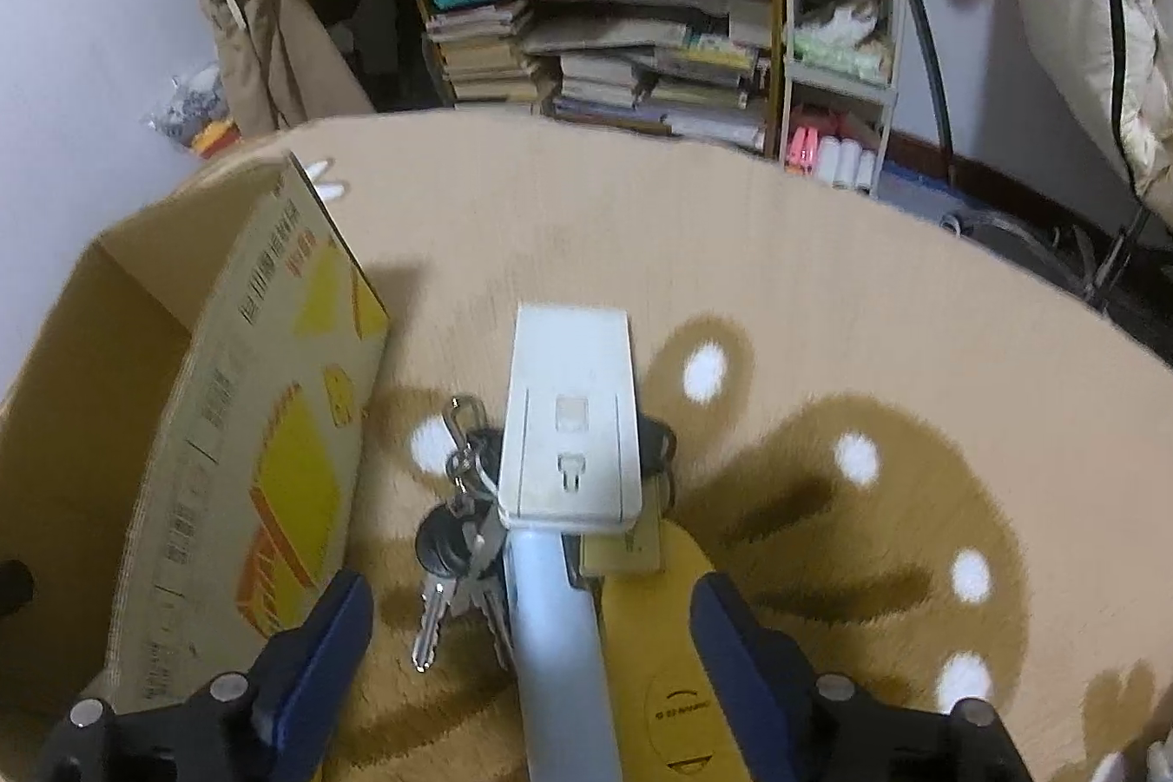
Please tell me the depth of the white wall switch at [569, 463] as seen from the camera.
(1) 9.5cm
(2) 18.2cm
(2)
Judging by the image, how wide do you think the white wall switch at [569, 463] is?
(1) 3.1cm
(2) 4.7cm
(2)
